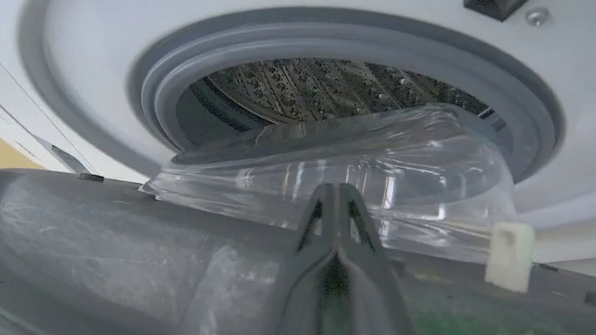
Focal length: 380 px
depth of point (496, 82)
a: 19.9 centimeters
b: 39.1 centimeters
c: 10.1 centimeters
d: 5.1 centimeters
a
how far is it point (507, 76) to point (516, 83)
0.8 centimeters
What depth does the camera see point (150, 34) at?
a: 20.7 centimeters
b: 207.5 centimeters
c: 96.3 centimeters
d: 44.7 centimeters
a
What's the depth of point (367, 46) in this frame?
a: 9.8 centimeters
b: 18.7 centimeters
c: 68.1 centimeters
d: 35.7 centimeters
b
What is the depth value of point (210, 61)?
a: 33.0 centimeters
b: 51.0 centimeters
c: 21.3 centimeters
c
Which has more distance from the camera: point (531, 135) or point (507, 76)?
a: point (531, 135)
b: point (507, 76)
a
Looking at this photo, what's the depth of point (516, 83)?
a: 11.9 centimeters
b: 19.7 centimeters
b
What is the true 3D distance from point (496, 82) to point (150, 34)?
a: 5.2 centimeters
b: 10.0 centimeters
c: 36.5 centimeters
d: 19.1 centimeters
d
